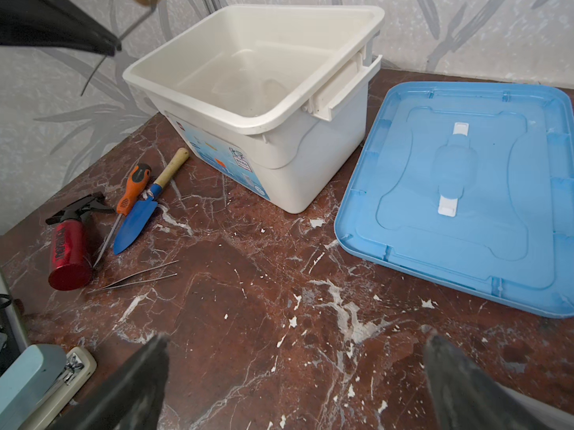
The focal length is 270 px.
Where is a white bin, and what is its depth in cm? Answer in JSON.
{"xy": [257, 82], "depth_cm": 54.4}
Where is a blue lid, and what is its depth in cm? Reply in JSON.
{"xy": [465, 205], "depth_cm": 32.3}
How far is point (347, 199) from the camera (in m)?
0.369
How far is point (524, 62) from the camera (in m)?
0.449
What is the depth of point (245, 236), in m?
0.385
